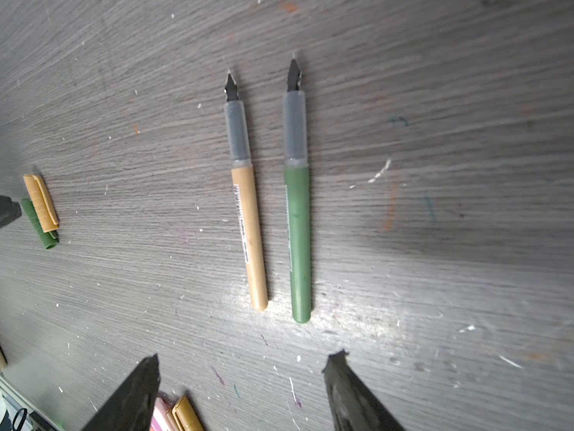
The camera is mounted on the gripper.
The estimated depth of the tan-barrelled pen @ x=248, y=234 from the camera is 5.6 inches.
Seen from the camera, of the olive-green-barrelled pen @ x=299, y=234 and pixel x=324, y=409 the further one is pixel x=324, y=409.
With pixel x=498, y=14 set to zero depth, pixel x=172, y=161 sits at 2.5 inches.
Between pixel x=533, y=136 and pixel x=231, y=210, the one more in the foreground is pixel x=533, y=136.
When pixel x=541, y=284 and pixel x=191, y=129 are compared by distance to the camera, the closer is pixel x=541, y=284.
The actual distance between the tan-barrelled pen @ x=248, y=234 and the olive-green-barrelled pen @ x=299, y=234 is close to 1.1 inches.
